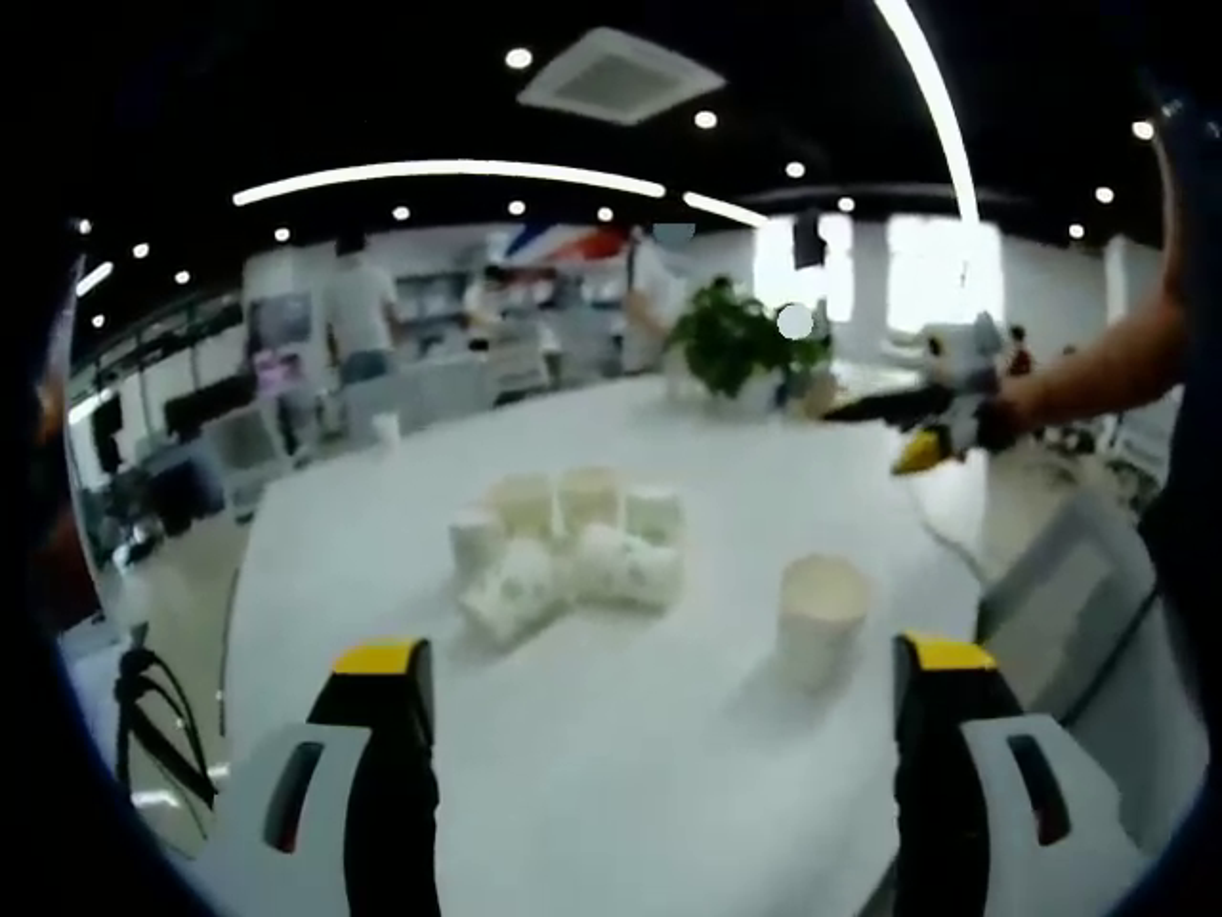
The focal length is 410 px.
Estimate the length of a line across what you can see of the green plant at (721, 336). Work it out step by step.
True size ≈ 28.5 cm
Endpoints: (681, 315), (789, 373)
Size in pixels = √((789 − 681)² + (373 − 315)²) = 123 px
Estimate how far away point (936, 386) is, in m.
0.325
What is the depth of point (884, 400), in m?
0.355
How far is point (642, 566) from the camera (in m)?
0.342
